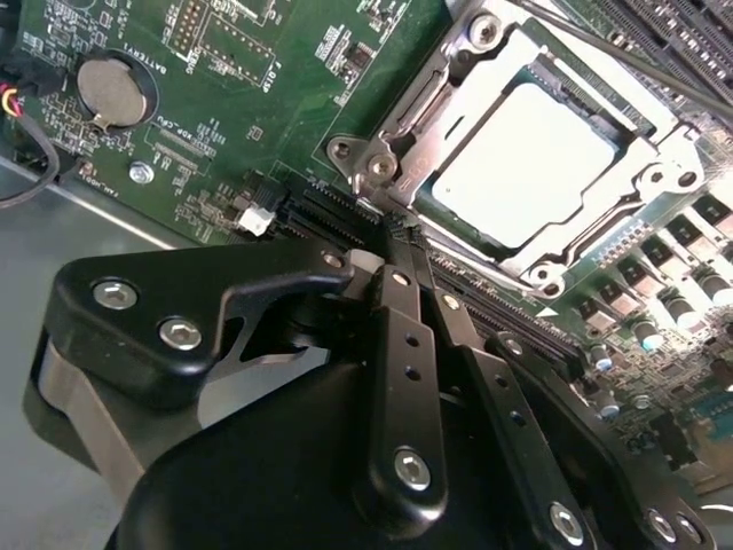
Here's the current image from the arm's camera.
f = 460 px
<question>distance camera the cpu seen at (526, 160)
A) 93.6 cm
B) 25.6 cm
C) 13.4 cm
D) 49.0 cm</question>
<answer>C</answer>
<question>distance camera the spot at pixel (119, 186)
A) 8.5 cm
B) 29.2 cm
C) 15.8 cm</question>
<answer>C</answer>
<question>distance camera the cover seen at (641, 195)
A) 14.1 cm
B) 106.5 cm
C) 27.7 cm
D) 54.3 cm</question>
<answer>A</answer>
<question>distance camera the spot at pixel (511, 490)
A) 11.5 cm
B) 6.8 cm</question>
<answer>B</answer>
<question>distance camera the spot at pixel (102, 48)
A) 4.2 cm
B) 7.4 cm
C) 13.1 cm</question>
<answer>C</answer>
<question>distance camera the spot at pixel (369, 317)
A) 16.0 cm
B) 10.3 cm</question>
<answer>B</answer>
